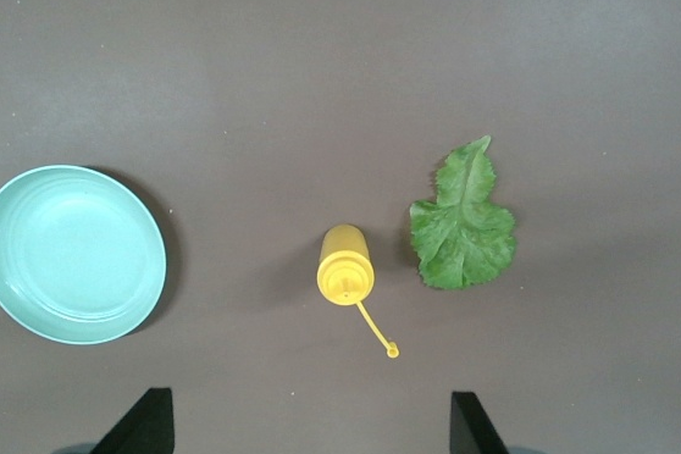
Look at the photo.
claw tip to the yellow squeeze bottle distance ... 219 millimetres
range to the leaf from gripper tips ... 384 millimetres
